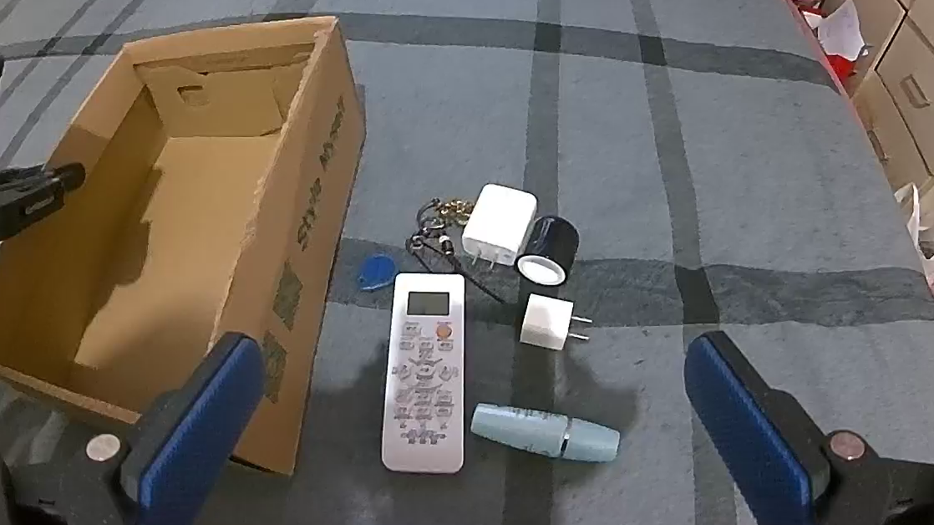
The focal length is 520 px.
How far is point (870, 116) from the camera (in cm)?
105.0
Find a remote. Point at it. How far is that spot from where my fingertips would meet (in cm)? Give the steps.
Where the fingertips would meet: pixel (482, 328), depth ≈ 12.9 cm
Remote: pixel (425, 368), depth ≈ 30.2 cm
Ahead = object depth − fingertip depth = 30.2 − 12.9 = 17.3 cm
Right of the fingertips ≈ -3.3 cm
Down from the fingertips ≈ 7.5 cm
Distance = √(ahead² + right² + down²) = √(17.3² + (-3.3)² + 7.5²) = 19.1 cm
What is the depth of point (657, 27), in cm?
56.1
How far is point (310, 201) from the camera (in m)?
0.309
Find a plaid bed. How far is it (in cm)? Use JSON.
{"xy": [654, 150], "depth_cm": 43.5}
